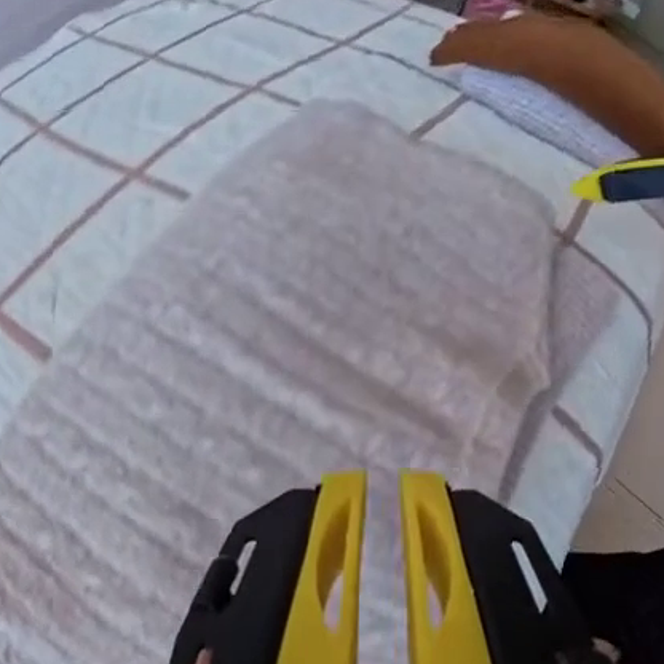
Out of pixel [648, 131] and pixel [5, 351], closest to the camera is pixel [5, 351].
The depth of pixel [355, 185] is 39.6 cm.
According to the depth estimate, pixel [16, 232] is 35.3 cm from the camera.
